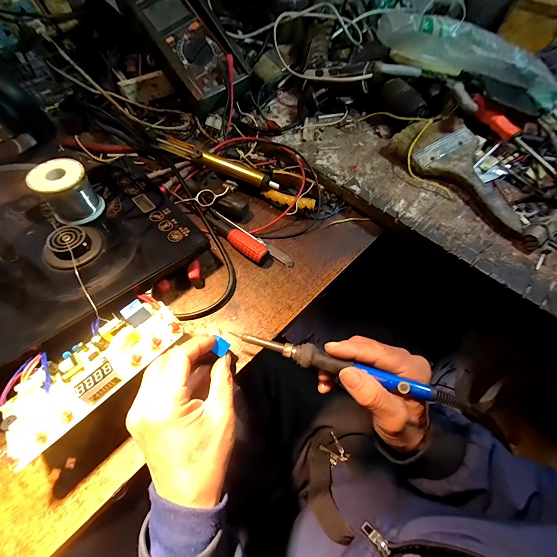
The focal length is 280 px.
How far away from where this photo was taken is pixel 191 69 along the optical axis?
0.427m

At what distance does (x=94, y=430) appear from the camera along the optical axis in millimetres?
262

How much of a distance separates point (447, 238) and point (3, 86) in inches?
22.38

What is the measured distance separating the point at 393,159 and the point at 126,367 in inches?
16.76

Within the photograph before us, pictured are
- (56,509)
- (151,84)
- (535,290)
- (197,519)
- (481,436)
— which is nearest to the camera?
(197,519)

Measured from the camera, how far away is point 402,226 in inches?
14.27

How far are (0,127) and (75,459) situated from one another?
454 millimetres

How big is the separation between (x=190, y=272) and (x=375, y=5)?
2.235 feet

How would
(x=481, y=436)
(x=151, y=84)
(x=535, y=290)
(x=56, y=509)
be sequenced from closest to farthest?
1. (x=56, y=509)
2. (x=481, y=436)
3. (x=535, y=290)
4. (x=151, y=84)

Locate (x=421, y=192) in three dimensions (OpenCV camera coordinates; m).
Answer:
(0.198, -0.119, 0.387)

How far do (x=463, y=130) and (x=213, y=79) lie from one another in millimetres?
381

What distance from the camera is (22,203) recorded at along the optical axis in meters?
0.327

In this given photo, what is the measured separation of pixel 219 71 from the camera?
43.7 centimetres

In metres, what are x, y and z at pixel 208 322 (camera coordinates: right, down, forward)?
(-0.080, 0.051, 0.318)

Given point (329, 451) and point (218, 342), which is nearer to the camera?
point (218, 342)

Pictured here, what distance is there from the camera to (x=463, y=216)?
1.203 feet

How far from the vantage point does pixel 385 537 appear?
9.83 inches

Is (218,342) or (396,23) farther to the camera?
(396,23)

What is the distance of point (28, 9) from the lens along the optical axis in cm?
38.2

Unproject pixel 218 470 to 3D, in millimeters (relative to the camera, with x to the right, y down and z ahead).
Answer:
(-47, 150, 218)

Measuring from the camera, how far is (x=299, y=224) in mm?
390

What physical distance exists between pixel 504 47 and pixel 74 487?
0.757 meters

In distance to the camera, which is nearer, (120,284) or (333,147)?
(120,284)
